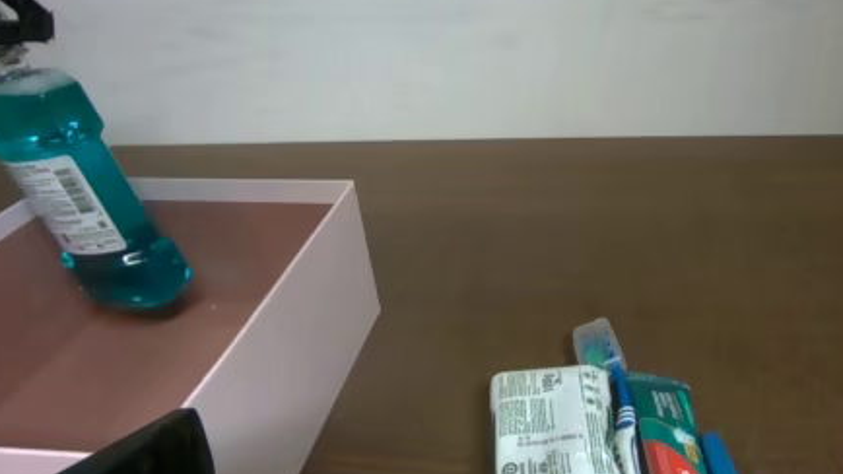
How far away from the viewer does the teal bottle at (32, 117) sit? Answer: 29.5cm.
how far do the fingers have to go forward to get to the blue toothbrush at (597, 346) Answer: 21.2cm.
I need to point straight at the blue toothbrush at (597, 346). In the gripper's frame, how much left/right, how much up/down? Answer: Right: 4.6cm; down: 14.0cm.
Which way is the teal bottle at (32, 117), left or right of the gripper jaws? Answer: Left.
